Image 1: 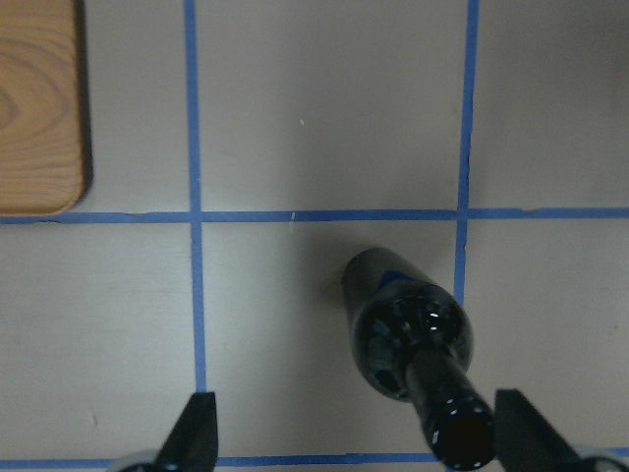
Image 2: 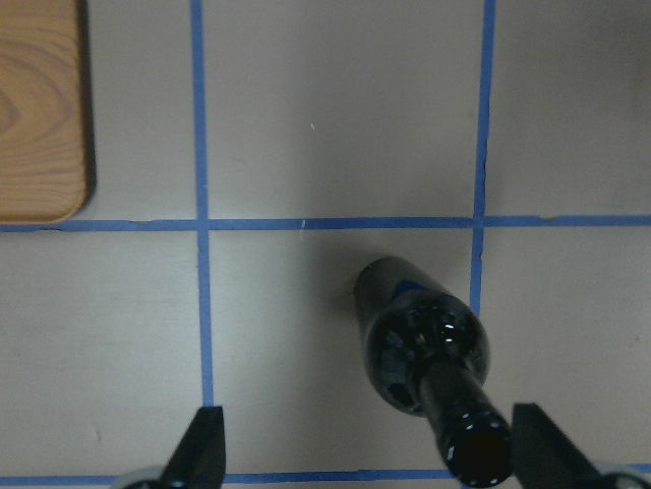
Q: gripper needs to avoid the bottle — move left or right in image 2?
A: left
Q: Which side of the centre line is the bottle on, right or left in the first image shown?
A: right
